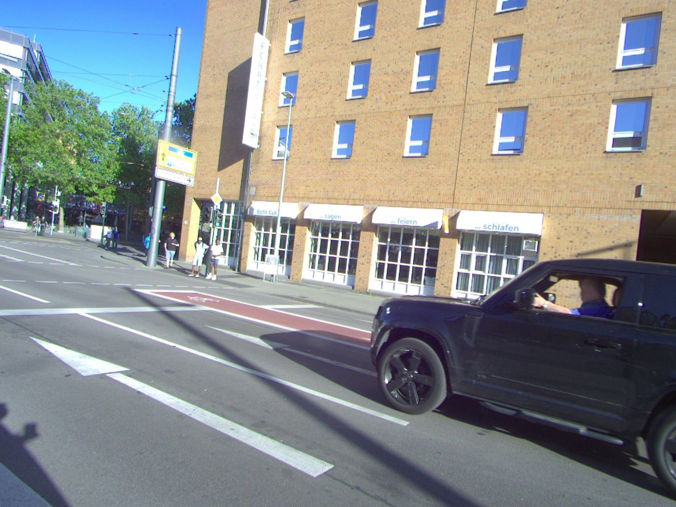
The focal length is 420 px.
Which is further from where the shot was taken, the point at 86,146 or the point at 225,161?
the point at 86,146

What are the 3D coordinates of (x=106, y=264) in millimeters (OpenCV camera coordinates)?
(-11141, 494, 20656)

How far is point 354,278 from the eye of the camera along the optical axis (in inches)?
783

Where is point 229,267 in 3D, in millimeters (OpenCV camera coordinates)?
(-6198, 817, 24345)

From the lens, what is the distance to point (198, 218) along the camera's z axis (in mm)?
26888

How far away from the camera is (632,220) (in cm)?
1386

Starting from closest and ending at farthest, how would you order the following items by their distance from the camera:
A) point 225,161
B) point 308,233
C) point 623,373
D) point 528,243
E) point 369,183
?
point 623,373 → point 528,243 → point 369,183 → point 308,233 → point 225,161

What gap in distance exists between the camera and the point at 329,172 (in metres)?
20.8

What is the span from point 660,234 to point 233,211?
21.8m

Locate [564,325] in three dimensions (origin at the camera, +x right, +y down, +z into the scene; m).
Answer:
(2.17, 0.66, 3.94)

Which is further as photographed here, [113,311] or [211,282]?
[211,282]

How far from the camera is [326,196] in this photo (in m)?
20.8

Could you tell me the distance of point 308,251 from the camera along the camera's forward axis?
21.7m

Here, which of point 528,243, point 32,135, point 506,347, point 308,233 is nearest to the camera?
point 506,347

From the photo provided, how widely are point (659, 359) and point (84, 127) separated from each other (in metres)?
66.6

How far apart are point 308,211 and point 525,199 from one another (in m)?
9.97

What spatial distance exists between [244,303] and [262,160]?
12.6 meters

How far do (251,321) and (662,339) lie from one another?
758 centimetres

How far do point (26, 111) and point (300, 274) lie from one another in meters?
58.1

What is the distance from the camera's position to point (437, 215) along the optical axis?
56.8ft

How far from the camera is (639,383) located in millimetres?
3516

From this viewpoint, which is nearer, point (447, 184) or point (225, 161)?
point (447, 184)

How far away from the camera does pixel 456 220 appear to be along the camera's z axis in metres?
17.1
